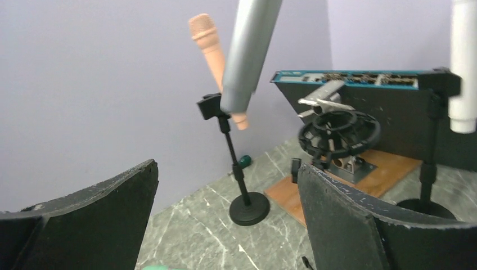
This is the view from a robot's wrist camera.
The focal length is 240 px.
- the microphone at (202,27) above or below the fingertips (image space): above
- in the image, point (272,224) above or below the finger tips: below
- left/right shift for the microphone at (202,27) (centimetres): 5.9 left
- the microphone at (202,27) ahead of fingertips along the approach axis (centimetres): 33.7
